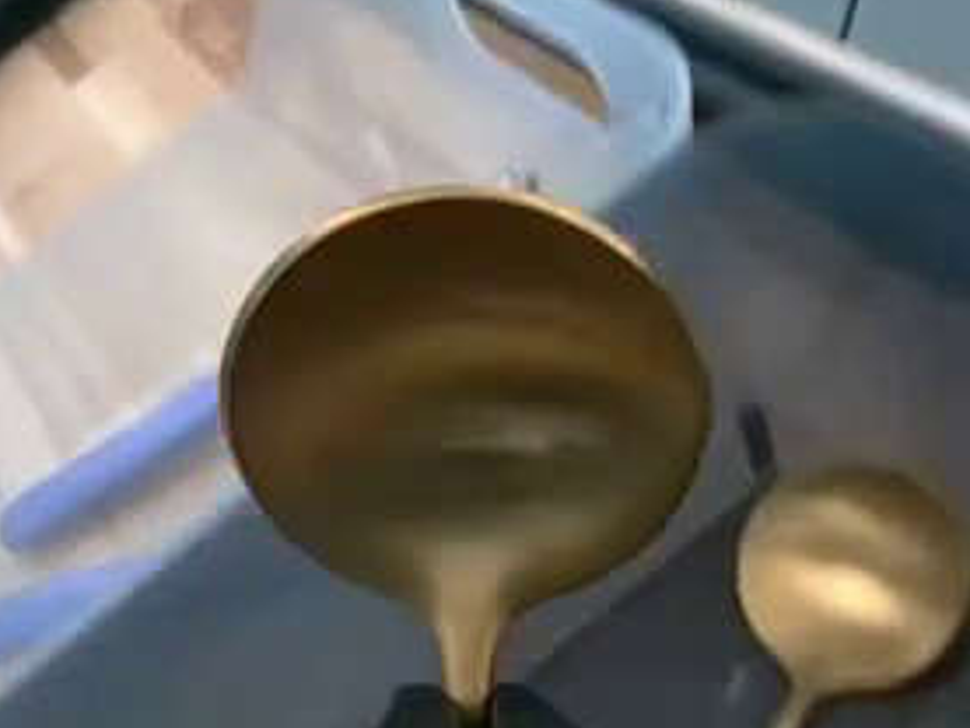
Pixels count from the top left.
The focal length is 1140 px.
| the gold spoon est. width | 3.9 cm. |
| camera range to the gold spoon | 10.6 cm. |
